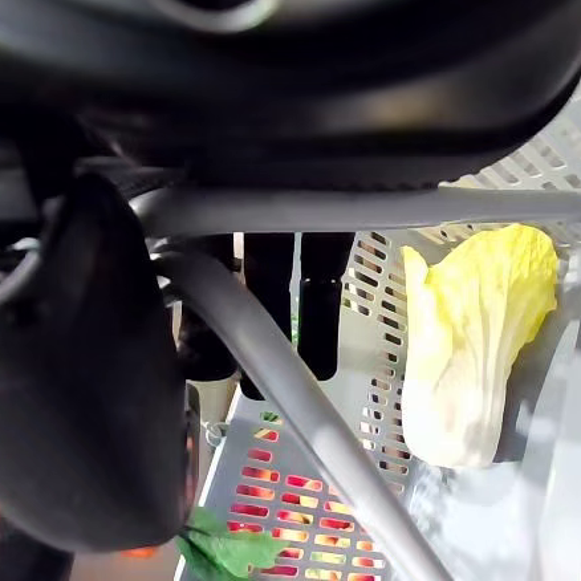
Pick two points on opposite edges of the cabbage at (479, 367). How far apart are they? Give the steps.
Real size ≈ 14.5 cm
Opposite edges: (479, 232), (479, 466)
Size in pixels = 466 - 232 = 234 px
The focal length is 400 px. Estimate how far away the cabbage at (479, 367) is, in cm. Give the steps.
Depth = focal length · real size / size in pixels = 400 · 14.5 / 234 = 24.8 cm
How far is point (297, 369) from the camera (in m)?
0.08
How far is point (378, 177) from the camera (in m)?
0.07
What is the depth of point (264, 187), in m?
0.07
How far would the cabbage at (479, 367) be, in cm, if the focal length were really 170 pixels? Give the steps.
Depth = focal length · real size / size in pixels = 170 · 14.5 / 234 = 10.5 cm
